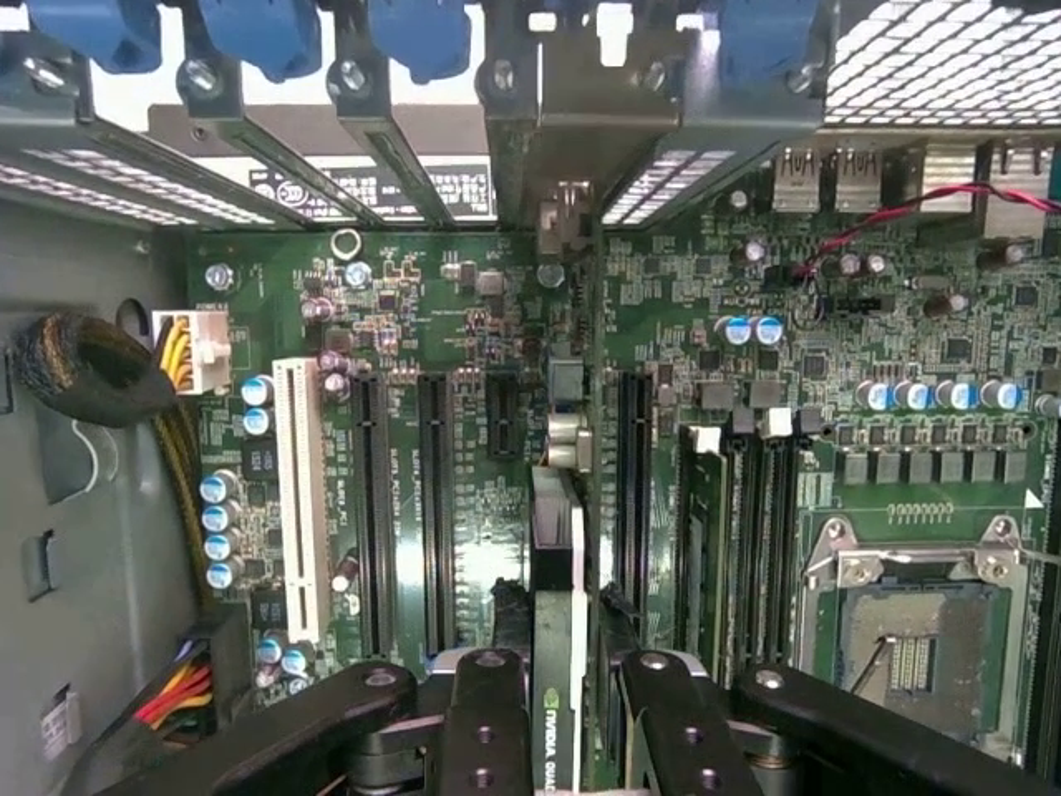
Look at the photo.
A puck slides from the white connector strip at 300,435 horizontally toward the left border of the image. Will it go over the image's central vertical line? no
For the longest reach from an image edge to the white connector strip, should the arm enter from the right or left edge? right
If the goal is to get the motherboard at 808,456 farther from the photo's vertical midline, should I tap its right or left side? left
